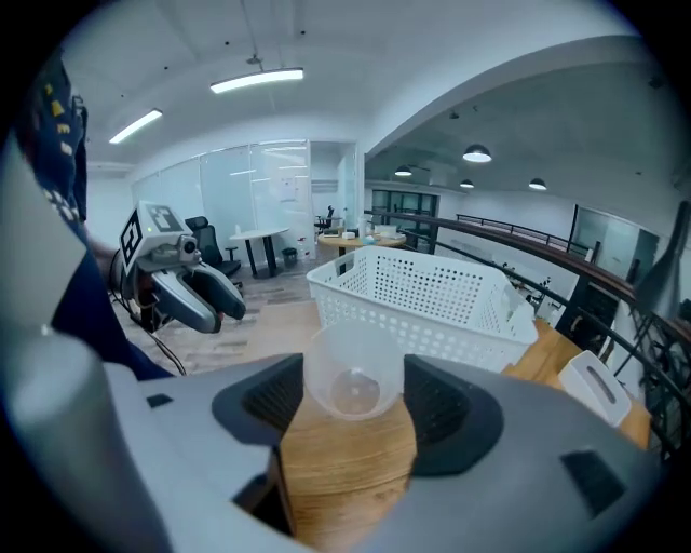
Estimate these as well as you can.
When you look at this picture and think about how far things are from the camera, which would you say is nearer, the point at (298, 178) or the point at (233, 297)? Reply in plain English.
I'd say the point at (233, 297).
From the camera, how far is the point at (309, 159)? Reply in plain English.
It's roughly 2.57 m from the lens.
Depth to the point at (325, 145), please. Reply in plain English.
The camera is 2.66 m from the point at (325, 145).
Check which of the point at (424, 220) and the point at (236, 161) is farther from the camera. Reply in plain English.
The point at (236, 161) is farther.
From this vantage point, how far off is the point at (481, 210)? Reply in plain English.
Estimated at 4.55 m.
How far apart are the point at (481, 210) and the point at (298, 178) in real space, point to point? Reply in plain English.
They're about 5.76 m apart.
